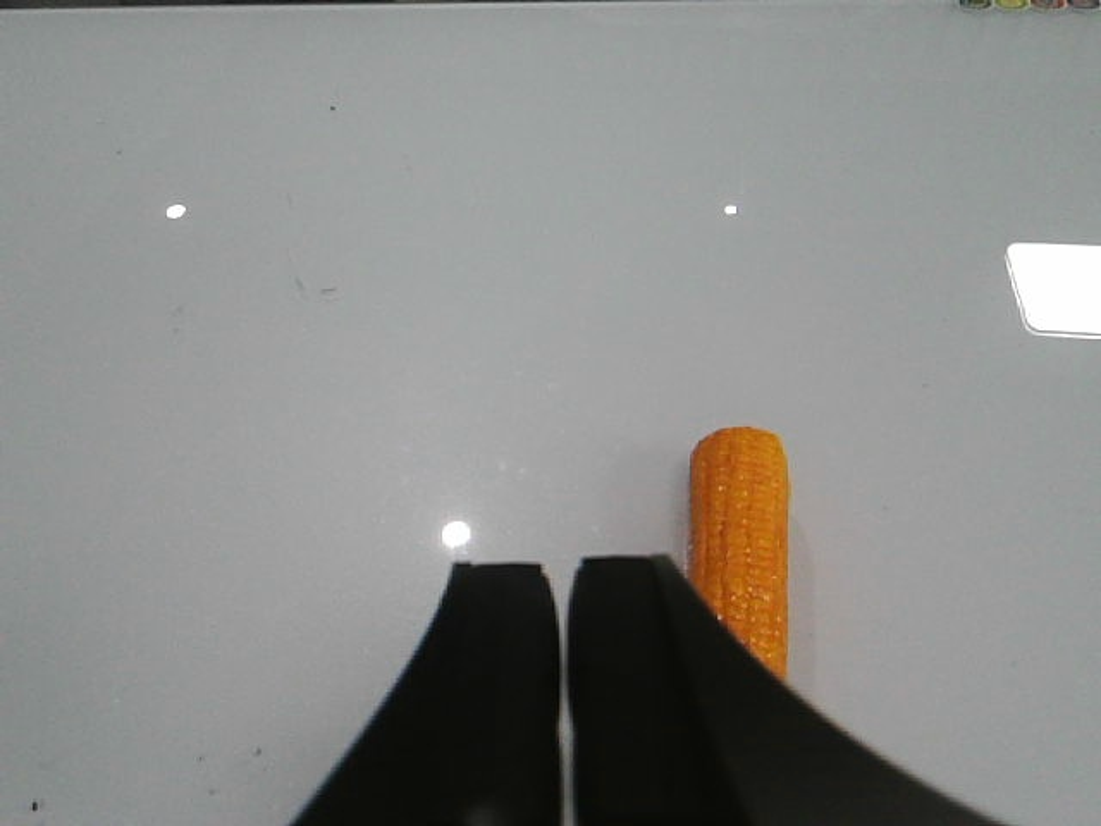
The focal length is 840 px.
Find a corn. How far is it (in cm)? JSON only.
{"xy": [740, 465], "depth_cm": 36.6}
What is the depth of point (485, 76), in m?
0.679
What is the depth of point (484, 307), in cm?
50.5
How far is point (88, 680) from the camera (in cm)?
36.7
